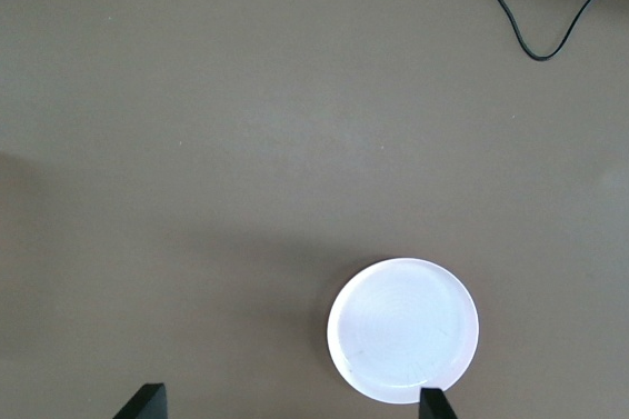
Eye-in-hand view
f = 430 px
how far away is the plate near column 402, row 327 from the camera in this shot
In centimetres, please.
53.5 cm

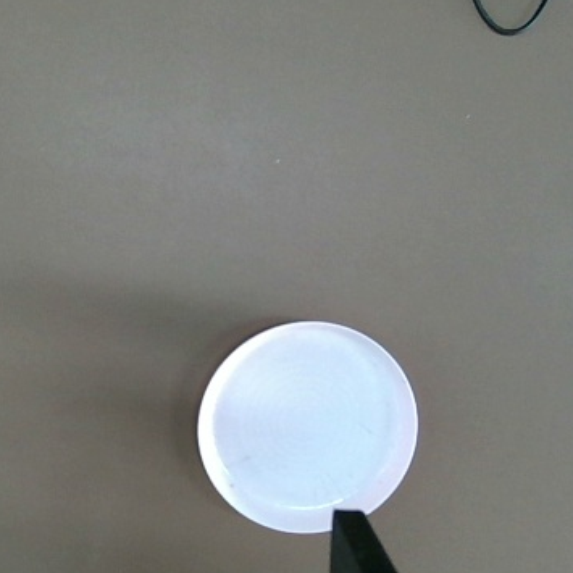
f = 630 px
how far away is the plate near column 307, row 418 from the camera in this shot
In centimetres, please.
53.4 cm

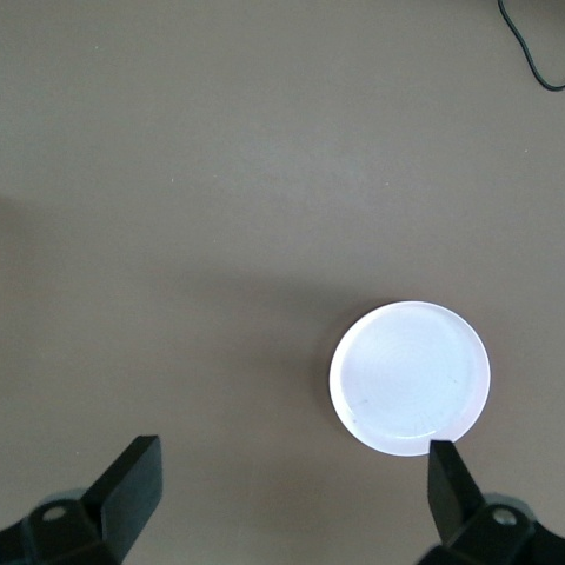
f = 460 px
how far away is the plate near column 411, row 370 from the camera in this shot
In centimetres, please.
53.3 cm

